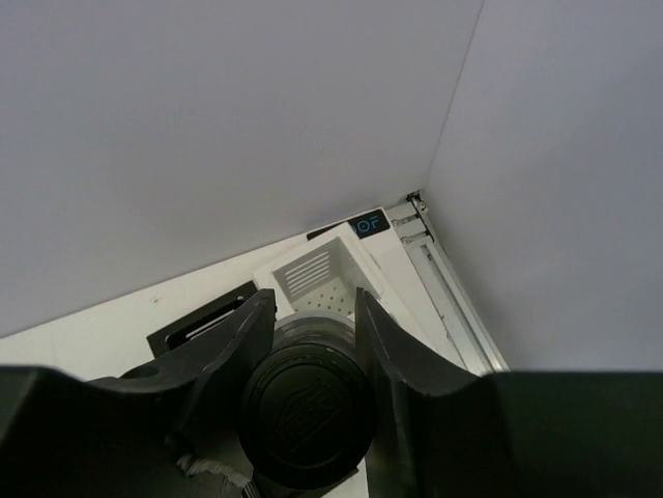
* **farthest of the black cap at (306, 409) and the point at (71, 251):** The point at (71, 251).
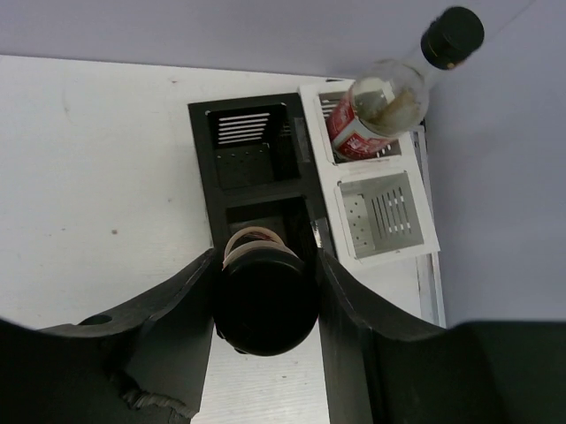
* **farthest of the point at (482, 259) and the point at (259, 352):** The point at (482, 259).
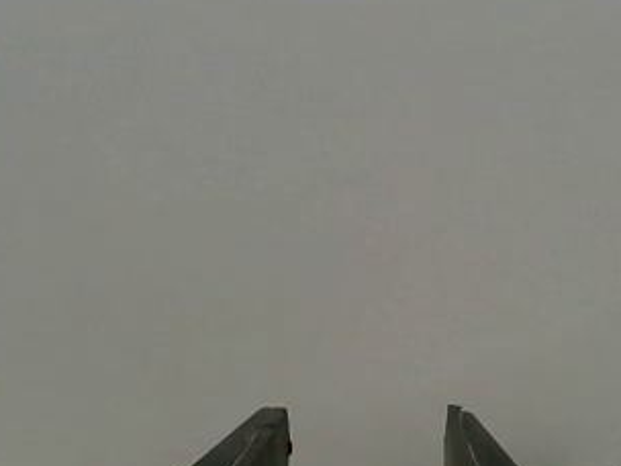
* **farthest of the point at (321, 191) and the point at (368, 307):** The point at (368, 307).
